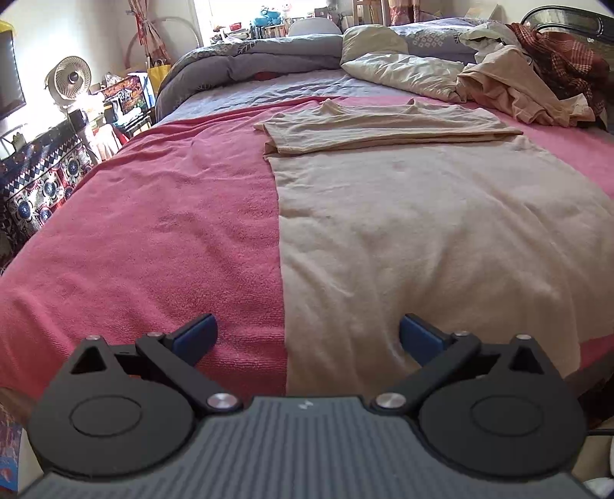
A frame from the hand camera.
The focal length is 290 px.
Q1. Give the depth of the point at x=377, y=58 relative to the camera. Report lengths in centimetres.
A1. About 75.9cm

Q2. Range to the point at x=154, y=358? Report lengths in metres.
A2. About 0.074m

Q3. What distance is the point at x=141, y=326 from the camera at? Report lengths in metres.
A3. About 0.154m

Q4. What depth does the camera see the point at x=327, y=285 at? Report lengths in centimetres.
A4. About 16.2cm

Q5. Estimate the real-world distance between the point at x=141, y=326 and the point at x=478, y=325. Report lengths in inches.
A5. About 8.0in

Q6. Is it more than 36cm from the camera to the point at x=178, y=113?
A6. Yep

